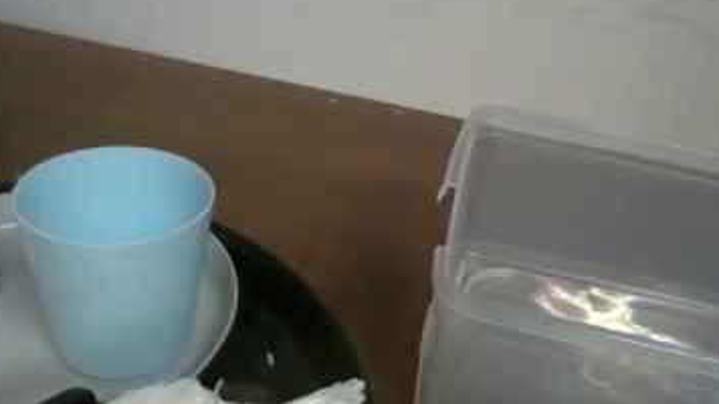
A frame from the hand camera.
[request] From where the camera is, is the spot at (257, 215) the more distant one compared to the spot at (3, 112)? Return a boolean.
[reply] false
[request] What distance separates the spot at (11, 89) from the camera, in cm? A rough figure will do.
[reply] 56
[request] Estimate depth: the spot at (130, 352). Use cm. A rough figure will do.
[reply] 29
